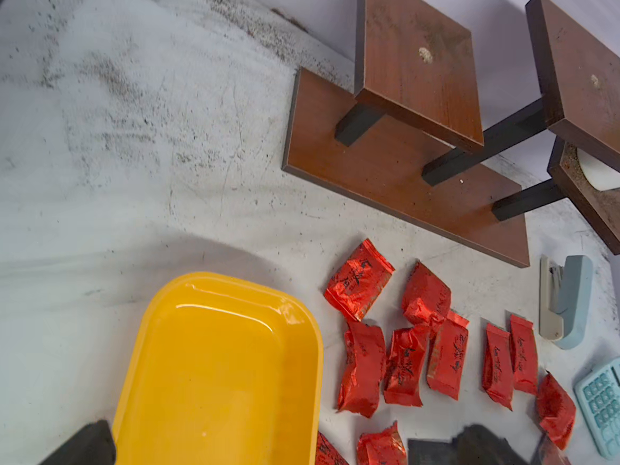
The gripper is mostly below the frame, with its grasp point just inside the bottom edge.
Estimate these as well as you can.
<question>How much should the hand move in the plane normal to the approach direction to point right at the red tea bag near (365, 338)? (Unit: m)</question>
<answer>right 0.090 metres, then down 0.189 metres</answer>
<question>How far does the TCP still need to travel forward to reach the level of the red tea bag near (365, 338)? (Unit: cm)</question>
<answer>25.7 centimetres</answer>
